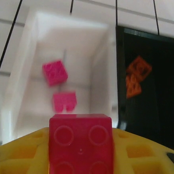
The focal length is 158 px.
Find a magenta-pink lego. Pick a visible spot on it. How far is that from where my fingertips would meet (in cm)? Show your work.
Where the fingertips would meet: at (77, 136), depth ≈ 9.4 cm
Magenta-pink lego: at (80, 142), depth ≈ 7.6 cm
Ahead = object depth - fingertip depth = 7.6 - 9.4 = -1.8 cm
Right of the fingertips ≈ 0.1 cm
Down from the fingertips ≈ -0.4 cm
Straight-line distance = √(ahead² + right² + down²) = √((-1.8)² + 0.1² + (-0.4)²) = 1.8 cm
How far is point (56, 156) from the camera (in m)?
0.07
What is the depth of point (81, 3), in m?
0.34
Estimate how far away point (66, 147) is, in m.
0.08
